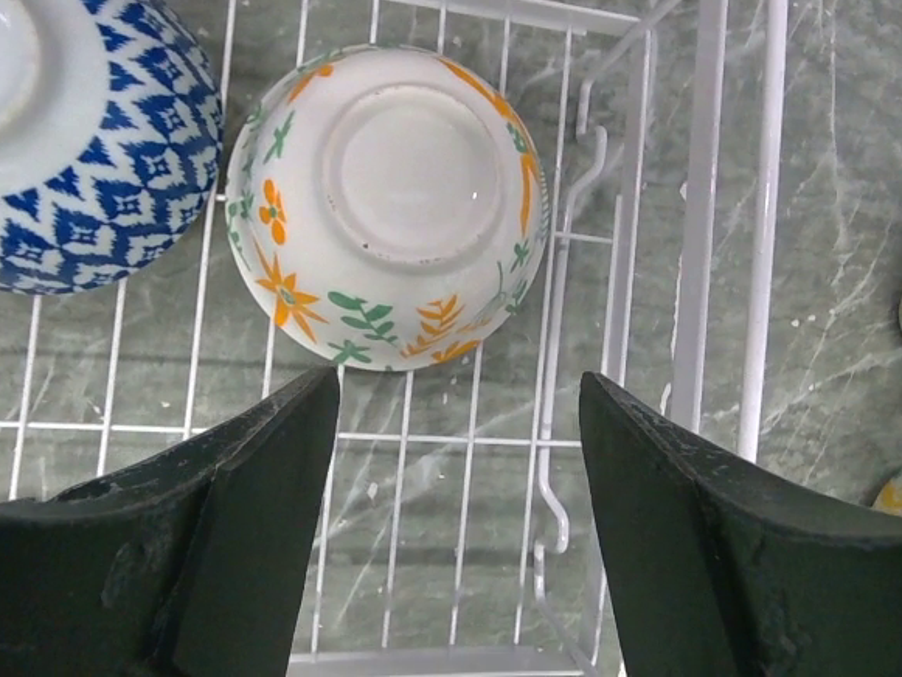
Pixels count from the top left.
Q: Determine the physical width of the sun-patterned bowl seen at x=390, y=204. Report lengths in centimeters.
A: approximately 10.7 cm
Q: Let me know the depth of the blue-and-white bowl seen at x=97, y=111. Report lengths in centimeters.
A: approximately 16.3 cm
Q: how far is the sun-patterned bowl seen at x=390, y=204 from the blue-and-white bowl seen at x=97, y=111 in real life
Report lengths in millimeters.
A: approximately 83 mm
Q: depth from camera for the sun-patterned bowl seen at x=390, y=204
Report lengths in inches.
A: approximately 6.7 in
